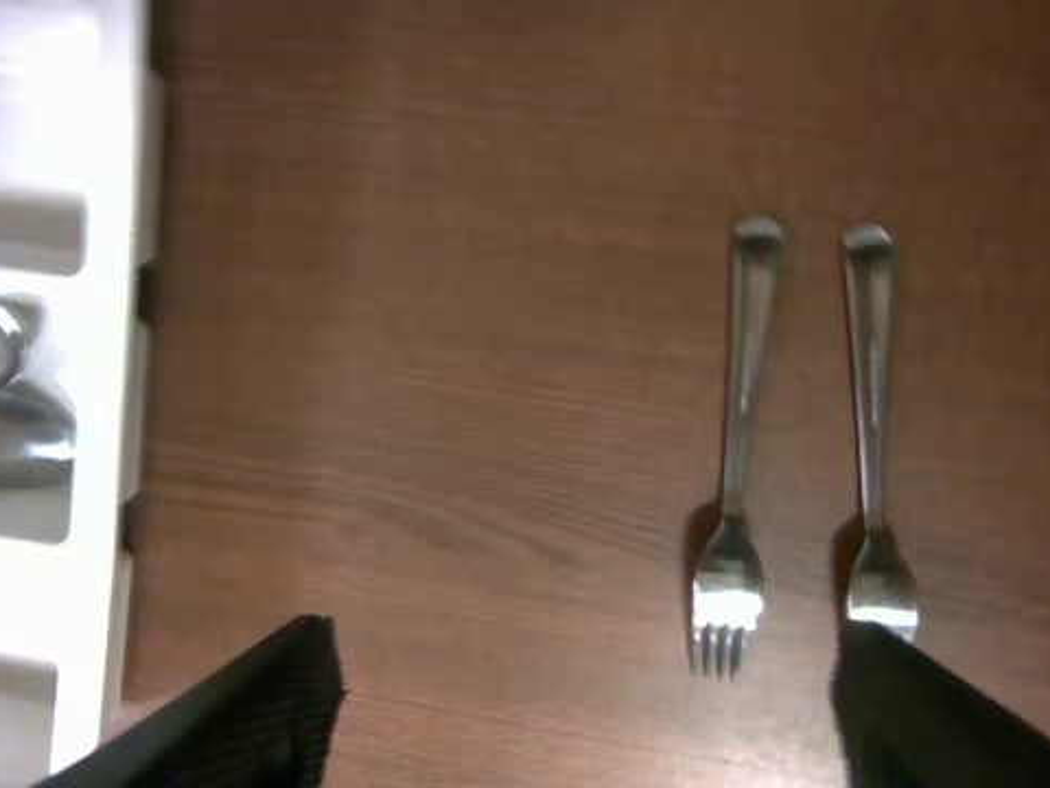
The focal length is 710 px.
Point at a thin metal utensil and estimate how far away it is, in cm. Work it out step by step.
Pixel: (727, 583)
Edge pixels: (722, 675), (750, 221)
Size in pixels = √((750 − 722)² + (675 − 221)²) = 455 px
True size ≈ 18.6 cm
Distance from the camera = focal length × true size ÷ size in pixels = 710 × 18.6 ÷ 455 = 29.0 cm
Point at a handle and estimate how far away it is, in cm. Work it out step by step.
Pixel: (755, 230)
Edge pixels: (747, 483), (760, 216)
Size in pixels = √((760 − 747)² + (483 − 216)²) = 267 px
True size ≈ 10.7 cm
Distance from the camera = focal length × true size ÷ size in pixels = 710 × 10.7 ÷ 267 = 28.5 cm
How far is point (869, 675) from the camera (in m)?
0.082
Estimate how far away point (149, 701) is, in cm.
32.2
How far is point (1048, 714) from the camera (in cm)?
28.1
